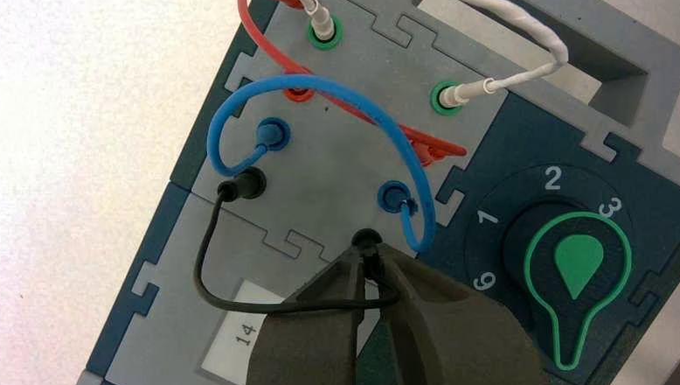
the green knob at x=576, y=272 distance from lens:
14 cm.
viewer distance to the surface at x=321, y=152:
16 cm.
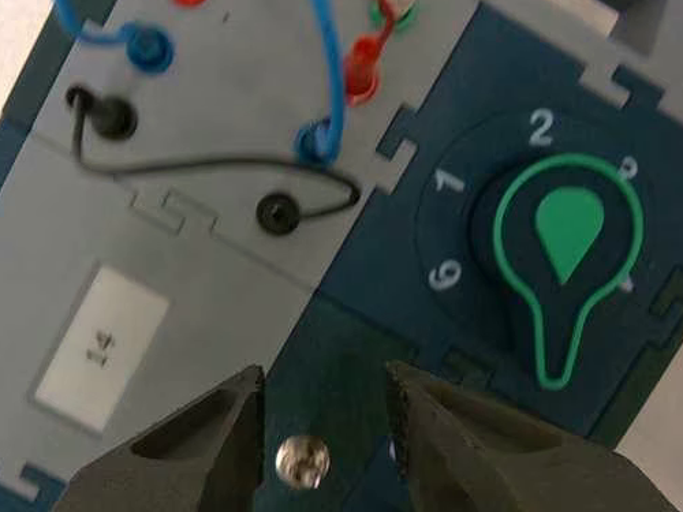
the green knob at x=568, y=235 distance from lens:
17 cm.
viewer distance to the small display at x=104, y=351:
18 cm.
